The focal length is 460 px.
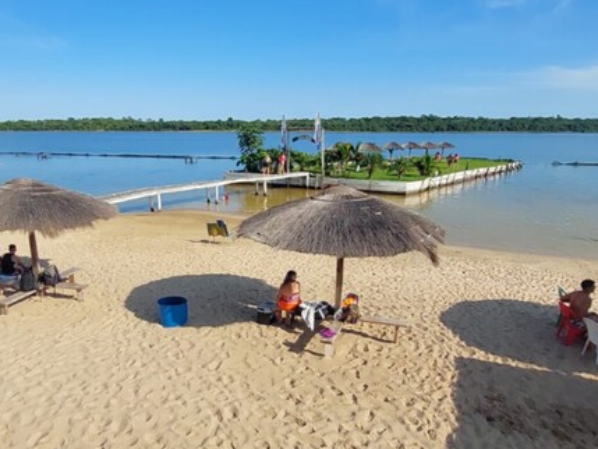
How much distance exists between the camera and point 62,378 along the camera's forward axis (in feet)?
18.1

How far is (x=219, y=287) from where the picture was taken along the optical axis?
918cm

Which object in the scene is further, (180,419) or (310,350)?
(310,350)

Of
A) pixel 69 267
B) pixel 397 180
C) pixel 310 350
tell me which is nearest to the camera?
pixel 310 350

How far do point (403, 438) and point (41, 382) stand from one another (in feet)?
14.1

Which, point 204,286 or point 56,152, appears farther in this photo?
point 56,152

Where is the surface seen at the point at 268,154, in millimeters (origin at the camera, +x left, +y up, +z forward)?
(2244, 5056, 32721)

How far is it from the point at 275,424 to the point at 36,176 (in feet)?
135

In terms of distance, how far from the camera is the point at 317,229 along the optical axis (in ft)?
21.0

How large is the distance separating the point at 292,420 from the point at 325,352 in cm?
144

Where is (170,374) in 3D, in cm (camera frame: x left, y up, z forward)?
(166, -193, 579)

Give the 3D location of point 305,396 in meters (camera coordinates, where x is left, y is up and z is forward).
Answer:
(-0.07, -2.06, 5.48)

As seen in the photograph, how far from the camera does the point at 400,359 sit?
21.4 feet

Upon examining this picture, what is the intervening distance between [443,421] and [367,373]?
1.17 meters

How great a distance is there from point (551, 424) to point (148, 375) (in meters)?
4.75

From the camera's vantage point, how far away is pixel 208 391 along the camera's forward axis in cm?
549

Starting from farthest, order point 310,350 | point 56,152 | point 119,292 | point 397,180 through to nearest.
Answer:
point 56,152, point 397,180, point 119,292, point 310,350

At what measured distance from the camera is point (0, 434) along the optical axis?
4.48 meters

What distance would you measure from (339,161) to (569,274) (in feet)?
71.4

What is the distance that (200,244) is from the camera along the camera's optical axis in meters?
13.3

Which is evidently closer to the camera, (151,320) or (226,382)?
(226,382)

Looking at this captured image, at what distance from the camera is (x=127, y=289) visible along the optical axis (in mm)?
8932

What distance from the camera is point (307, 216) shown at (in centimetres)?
662
